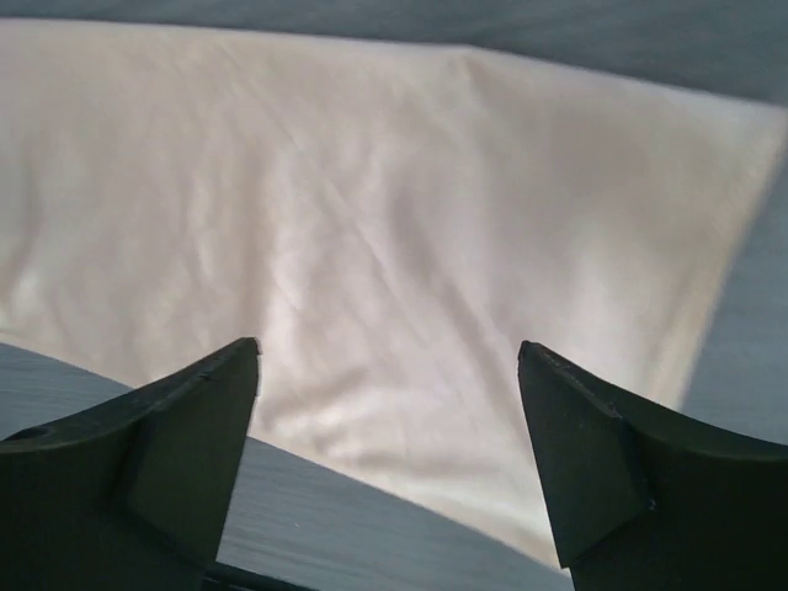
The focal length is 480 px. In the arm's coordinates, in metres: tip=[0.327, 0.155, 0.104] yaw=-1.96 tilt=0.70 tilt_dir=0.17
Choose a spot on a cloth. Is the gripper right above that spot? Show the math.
Cloth: at (392, 212)
Where the gripper would land: (468, 281)
Error right in the picture ≈ -0.039 m
Error up in the picture ≈ 0.031 m
Picture right, in the arm's axes = (cos(yaw), sin(yaw)) = (cos(-1.96), sin(-1.96)) = (-0.379, -0.925)
Picture up, in the arm's axes = (-sin(yaw), cos(yaw)) = (0.925, -0.379)
Move = error right * picture right + error up * picture up = -0.039 * (-0.379, -0.925) + 0.031 * (0.925, -0.379) = (0.043, 0.024) m
New position = tip + move = (0.327, 0.155) + (0.043, 0.024) = (0.370, 0.179) m
Distance to move = sqrt(0.043^2 + 0.024^2) = 0.049 m
Lined up (within 0.02 m)? 0.049 >= 0.02, so no
